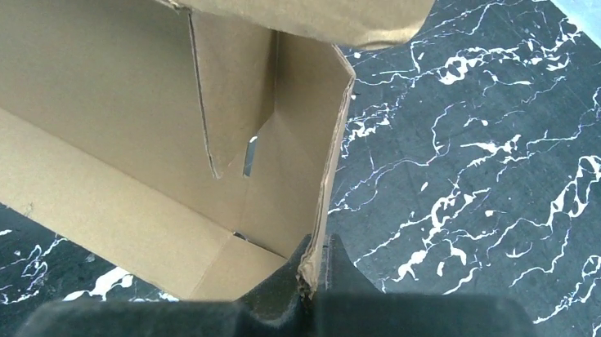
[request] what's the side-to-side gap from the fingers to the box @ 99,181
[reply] 16.0 cm to the left
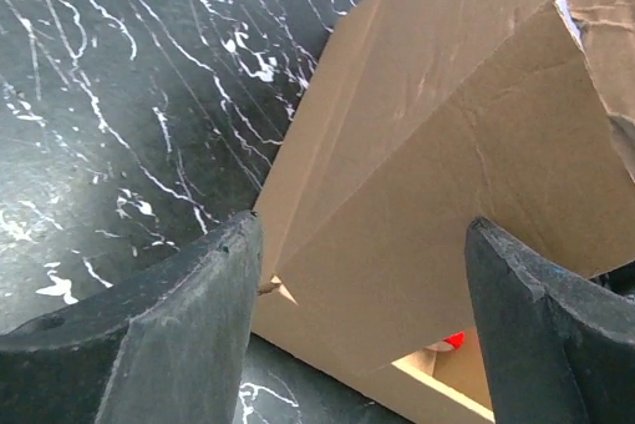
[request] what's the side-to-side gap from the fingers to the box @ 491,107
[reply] 3.3 cm to the right
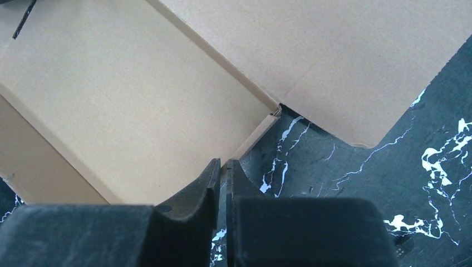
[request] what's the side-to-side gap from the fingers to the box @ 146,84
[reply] 7.3 cm to the left
